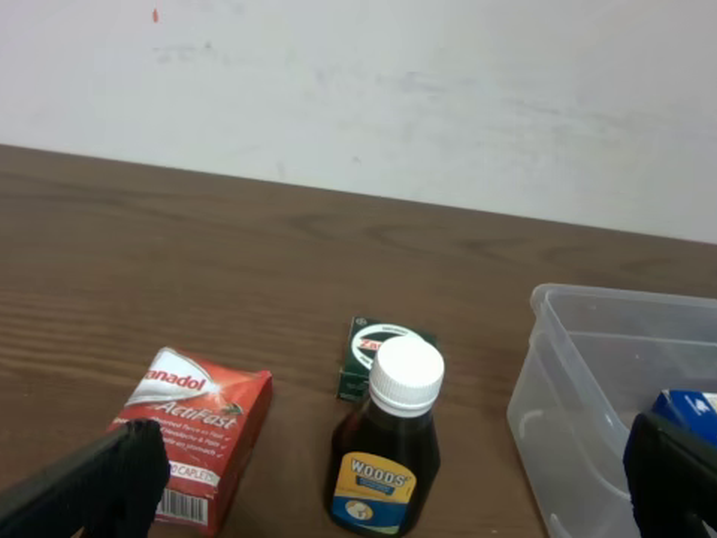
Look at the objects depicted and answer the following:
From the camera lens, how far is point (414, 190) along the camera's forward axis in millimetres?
589

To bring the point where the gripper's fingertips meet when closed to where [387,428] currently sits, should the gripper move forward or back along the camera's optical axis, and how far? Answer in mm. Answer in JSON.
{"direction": "forward", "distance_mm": 108}

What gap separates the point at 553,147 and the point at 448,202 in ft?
0.450

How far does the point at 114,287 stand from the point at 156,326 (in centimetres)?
6.1

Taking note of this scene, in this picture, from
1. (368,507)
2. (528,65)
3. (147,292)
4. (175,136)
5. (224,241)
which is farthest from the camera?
(175,136)

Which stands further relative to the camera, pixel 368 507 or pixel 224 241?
pixel 224 241

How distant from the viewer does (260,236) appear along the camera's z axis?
0.492 metres

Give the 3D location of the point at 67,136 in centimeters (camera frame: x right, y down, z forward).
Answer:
(-32.9, -15.0, 56.5)

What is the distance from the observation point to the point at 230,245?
0.470 meters

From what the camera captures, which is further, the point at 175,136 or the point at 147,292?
the point at 175,136

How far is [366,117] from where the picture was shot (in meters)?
0.542

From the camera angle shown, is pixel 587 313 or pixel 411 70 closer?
pixel 587 313

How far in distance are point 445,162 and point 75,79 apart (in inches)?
16.27

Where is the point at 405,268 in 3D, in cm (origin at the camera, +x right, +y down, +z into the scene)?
(4.7, -0.1, 48.0)

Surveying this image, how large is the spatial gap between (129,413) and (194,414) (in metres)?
0.031

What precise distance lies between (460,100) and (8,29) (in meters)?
0.470

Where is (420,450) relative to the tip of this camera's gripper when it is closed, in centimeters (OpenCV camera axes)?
(2.3, 4.5, 11.4)

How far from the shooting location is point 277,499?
260mm

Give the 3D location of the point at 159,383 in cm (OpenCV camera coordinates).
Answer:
(-10.7, 6.2, 26.7)

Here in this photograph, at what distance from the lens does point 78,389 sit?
0.999 feet

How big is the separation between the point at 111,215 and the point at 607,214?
1.870 ft

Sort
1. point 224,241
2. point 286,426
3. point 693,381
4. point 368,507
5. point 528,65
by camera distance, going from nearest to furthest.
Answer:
1. point 368,507
2. point 286,426
3. point 693,381
4. point 224,241
5. point 528,65

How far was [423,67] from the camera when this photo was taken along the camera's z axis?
1.685ft

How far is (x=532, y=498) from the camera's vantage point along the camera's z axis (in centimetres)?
27.9

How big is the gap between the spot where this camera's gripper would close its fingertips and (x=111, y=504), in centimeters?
4.7

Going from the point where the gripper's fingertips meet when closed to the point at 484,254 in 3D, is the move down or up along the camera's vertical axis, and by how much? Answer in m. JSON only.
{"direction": "up", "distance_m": 0.049}

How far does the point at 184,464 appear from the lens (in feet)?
0.757
